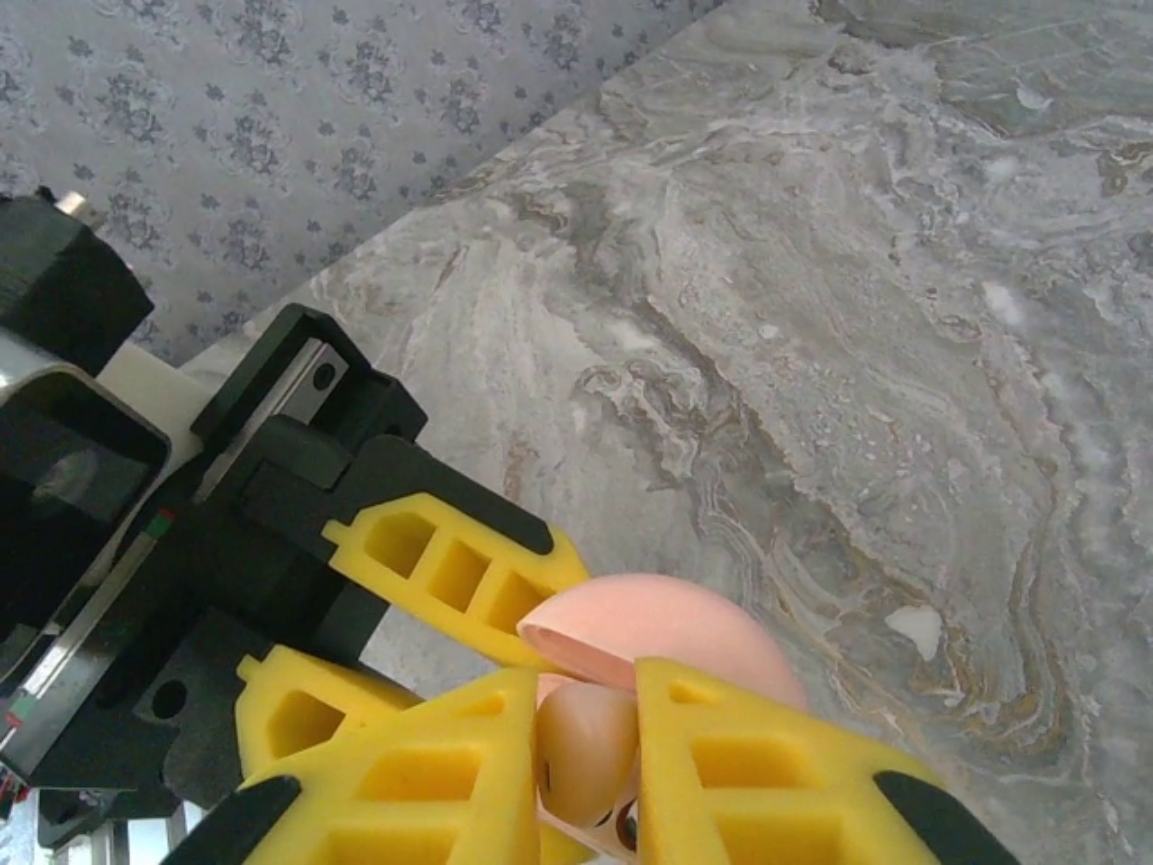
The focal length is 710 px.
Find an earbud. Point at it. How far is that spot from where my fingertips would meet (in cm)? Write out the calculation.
Where the fingertips would meet: pixel (586, 699), depth ~ 9.3 cm
Earbud: pixel (586, 721), depth ~ 8.8 cm
Ahead = object depth - fingertip depth = 8.8 - 9.3 = -0.5 cm
Right of the fingertips ~ 0.0 cm
Down from the fingertips ~ 0.1 cm
Straight-line distance = sqrt(ahead**2 + right**2 + down**2) = sqrt((-0.5)**2 + 0.0**2 + 0.1**2) = 0.5 cm
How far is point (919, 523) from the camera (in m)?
0.29
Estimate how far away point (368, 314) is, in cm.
54.1
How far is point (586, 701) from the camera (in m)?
0.09
